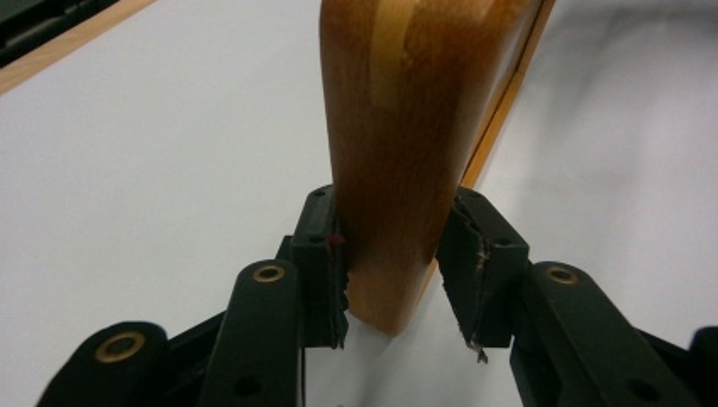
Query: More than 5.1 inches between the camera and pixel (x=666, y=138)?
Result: yes
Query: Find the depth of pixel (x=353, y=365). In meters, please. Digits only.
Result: 0.136
